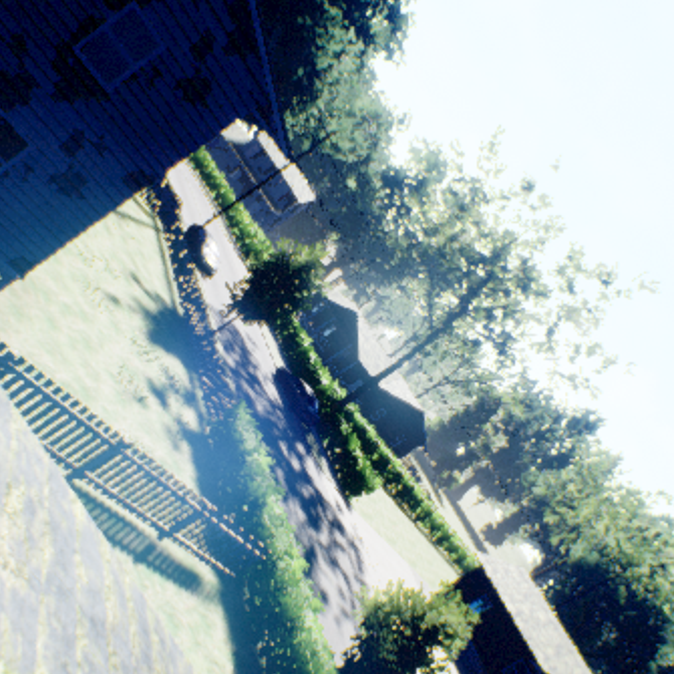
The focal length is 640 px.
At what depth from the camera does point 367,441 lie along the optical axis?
5612 centimetres

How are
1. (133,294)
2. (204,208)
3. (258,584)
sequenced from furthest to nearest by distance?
(204,208) > (133,294) > (258,584)

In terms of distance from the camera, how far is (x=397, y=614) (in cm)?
1792

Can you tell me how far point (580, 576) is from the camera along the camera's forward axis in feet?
219

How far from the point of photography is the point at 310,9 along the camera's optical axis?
47451 mm

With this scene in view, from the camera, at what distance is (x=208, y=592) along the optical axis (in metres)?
16.6

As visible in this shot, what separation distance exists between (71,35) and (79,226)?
407 cm

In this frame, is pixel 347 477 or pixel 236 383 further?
pixel 347 477

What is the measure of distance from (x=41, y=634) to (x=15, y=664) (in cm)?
28

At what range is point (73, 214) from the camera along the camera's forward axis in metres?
14.9

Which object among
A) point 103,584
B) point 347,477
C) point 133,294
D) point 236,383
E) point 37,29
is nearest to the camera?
point 103,584

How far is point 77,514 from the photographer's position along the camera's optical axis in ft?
10.8

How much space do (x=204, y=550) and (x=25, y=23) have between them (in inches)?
503

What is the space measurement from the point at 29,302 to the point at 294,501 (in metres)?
15.9

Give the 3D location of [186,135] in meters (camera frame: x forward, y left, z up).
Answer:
(14.79, 3.45, 4.51)

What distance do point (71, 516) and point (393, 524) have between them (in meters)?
50.0

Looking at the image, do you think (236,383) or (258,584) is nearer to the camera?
(258,584)

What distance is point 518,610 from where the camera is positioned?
143 ft

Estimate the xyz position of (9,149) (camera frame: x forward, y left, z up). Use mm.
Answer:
(15035, 7676, 4311)

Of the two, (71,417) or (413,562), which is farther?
(413,562)

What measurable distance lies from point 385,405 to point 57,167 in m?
52.6

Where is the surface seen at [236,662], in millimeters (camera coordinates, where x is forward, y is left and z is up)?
(15666, 2561, -8262)

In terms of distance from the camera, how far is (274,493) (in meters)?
20.0
